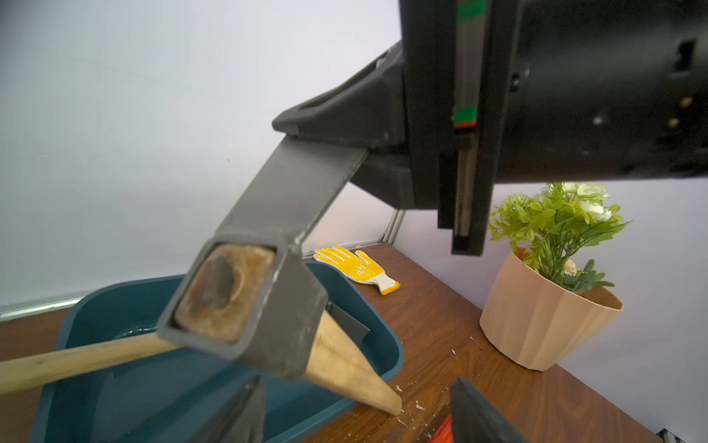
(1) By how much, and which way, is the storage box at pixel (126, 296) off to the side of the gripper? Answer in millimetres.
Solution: left 278
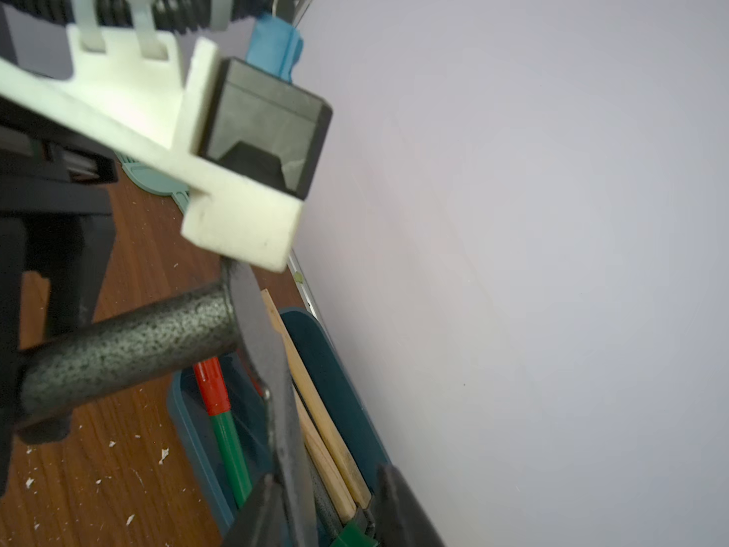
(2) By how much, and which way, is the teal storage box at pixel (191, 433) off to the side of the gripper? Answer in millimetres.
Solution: left 141
